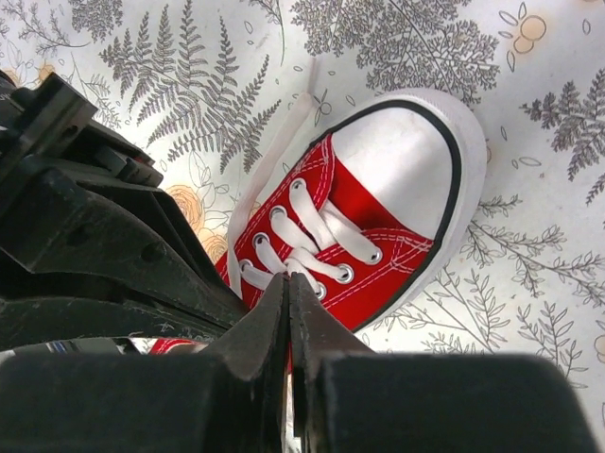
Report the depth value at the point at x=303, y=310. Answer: 10.3 cm, roughly.
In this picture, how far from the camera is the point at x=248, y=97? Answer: The point at x=248, y=97 sits about 25.4 cm away.
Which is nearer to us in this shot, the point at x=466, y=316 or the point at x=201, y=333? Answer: The nearer one is the point at x=201, y=333.
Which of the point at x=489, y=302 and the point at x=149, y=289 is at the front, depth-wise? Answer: Should be the point at x=149, y=289.
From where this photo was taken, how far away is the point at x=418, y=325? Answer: Approximately 22.5 cm.
